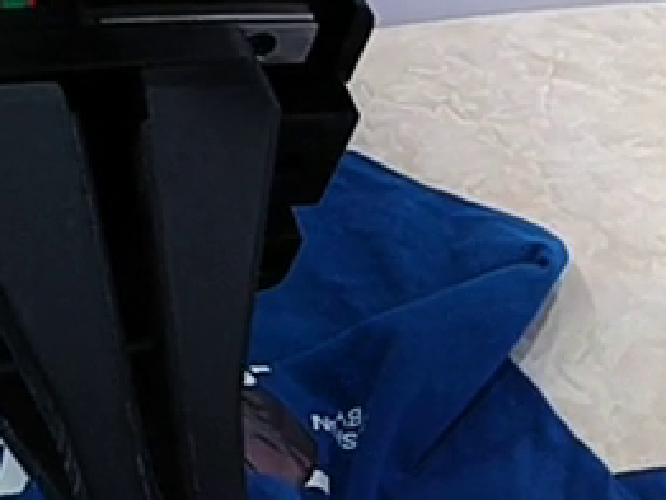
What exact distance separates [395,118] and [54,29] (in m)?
0.409

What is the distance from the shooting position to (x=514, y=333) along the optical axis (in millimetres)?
331

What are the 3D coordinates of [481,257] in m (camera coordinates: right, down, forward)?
(0.066, 0.003, 0.380)

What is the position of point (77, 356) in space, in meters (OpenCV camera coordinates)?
(-0.031, 0.013, 0.100)

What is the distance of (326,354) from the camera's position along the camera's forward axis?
1.098ft

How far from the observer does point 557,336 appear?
36.0cm

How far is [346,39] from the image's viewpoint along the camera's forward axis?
0.478 ft

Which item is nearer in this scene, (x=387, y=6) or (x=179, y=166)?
(x=179, y=166)

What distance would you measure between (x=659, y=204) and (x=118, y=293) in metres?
0.377

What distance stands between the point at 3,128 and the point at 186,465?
0.048 meters

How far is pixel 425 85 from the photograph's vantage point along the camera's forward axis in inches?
21.40

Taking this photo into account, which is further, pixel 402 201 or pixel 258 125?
pixel 402 201

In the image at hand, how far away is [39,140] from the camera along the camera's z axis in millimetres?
105

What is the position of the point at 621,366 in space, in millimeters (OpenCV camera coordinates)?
(120, 46, 344)

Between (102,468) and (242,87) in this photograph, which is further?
(242,87)

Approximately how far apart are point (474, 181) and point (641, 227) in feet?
0.300

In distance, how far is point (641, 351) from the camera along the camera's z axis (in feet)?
1.151

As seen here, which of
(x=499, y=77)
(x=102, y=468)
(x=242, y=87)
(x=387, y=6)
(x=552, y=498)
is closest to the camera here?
(x=102, y=468)

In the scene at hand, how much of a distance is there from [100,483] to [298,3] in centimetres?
8.4

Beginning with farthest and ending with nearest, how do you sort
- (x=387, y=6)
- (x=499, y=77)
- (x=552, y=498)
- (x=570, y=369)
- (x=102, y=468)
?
(x=387, y=6) > (x=499, y=77) > (x=570, y=369) > (x=552, y=498) > (x=102, y=468)

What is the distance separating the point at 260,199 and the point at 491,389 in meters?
0.234

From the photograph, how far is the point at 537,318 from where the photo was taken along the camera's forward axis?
14.54 inches

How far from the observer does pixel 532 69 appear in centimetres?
55.5
